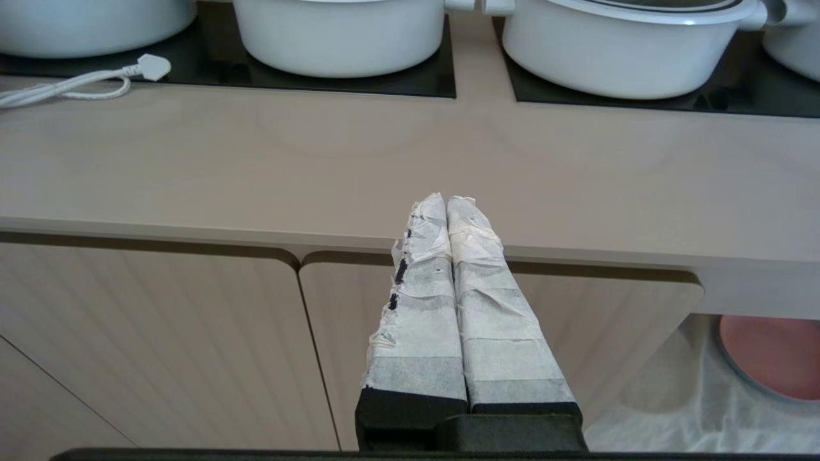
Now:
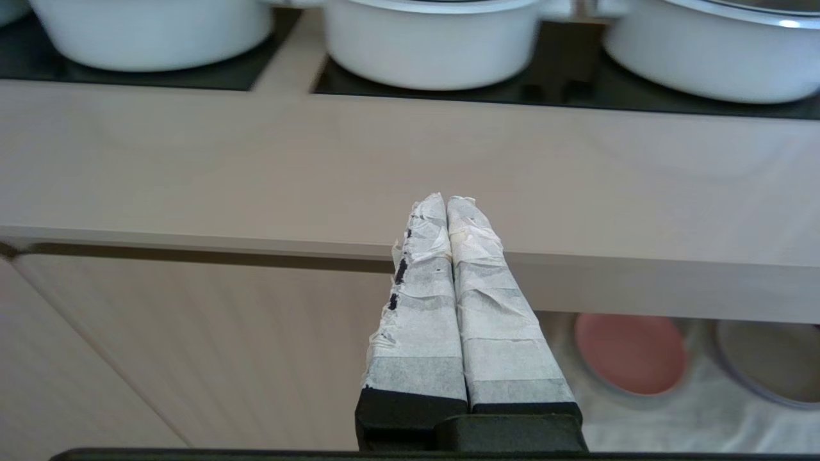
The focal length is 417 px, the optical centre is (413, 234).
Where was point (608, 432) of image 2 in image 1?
[769, 437]
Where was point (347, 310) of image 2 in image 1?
[623, 319]
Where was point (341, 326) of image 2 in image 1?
[604, 334]
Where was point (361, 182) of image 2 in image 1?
[632, 198]
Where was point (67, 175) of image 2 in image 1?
[359, 192]
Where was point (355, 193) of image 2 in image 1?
[634, 208]
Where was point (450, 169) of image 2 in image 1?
[702, 185]
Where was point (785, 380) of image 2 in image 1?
out of view
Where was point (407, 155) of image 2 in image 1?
[655, 172]
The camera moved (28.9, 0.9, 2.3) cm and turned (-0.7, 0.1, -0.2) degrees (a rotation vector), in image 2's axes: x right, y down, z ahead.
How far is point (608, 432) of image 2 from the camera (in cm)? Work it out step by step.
Same point in image 1: (769, 437)
Lens distortion: small
Without the rotation = (769, 437) rotated by (0.7, -0.1, 0.2) degrees = (765, 432)
Disparity in x = 765 - 608 = 157 px
Pixels from centre = 765 - 413 = 352 px
Depth = (focal length × move right - pixels from centre × move ahead) / disparity = (417 × 28.9 - 352 × 2.3) / 157 = (12051.3 - 809.6) / 157 = 11241.7 / 157 = 71.6 cm
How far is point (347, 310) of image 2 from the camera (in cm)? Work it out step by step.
Same point in image 1: (623, 319)
Lens distortion: small
Without the rotation = (623, 319) rotated by (0.7, -0.1, 0.2) degrees = (621, 314)
Disparity in x = 621 - 347 = 274 px
Pixels from centre = 621 - 413 = 208 px
Depth = (focal length × move right - pixels from centre × move ahead) / disparity = (417 × 28.9 - 208 × 2.3) / 274 = (12051.3 - 478.4) / 274 = 11572.9 / 274 = 42.2 cm
